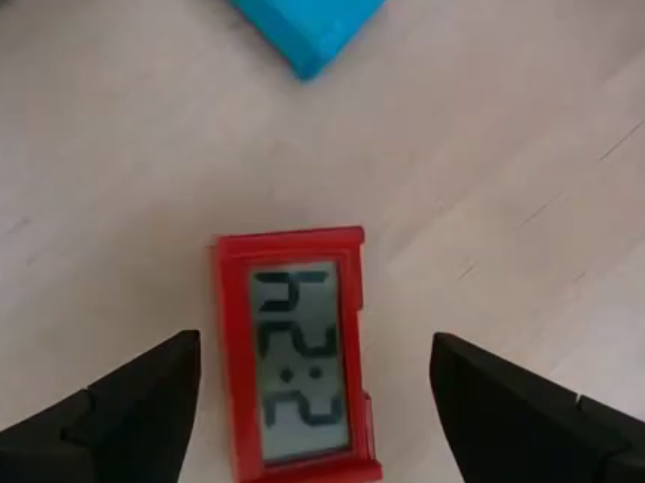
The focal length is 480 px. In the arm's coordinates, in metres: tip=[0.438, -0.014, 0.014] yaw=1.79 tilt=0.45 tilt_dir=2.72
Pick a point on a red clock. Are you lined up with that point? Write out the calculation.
Red clock: pixel (299, 364)
Where the gripper would land: (304, 348)
Gap right in the image ≈ -0.002 m
Gap up in the image ≈ -0.004 m
Image right, in the arm's axes = (cos(yaw), sin(yaw)) = (cos(1.79), sin(1.79)) = (-0.217, 0.976)
Image up, in the arm's axes = (-sin(yaw), cos(yaw)) = (-0.976, -0.217)
Move = gap right × image right + gap up × image up = -0.002 × (-0.217, 0.976) + (-0.004) × (-0.976, -0.217) = (0.004, -0.001) m
New position = tip + move = (0.438, -0.014) + (0.004, -0.001) = (0.442, -0.015) m
Length of the move = √(0.004² + (-0.001)²) = 0.004 m
Lined up (within 0.02 m)? 0.004 < 0.02, so yes
